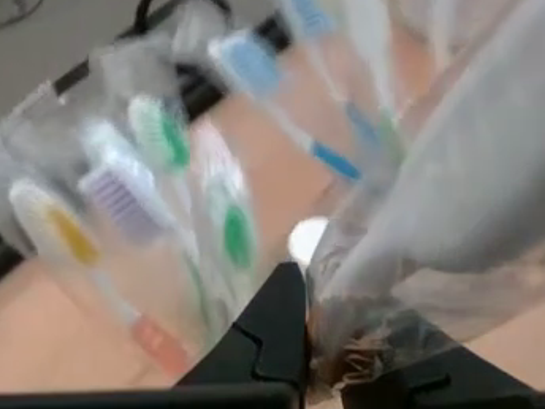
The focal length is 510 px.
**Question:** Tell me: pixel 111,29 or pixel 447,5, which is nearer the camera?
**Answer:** The closer one is pixel 447,5.

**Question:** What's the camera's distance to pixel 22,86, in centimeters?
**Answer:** Close to 165.4 cm.

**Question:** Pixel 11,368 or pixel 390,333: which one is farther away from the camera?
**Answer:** The farther one is pixel 11,368.

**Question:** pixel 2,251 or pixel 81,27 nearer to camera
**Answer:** pixel 2,251

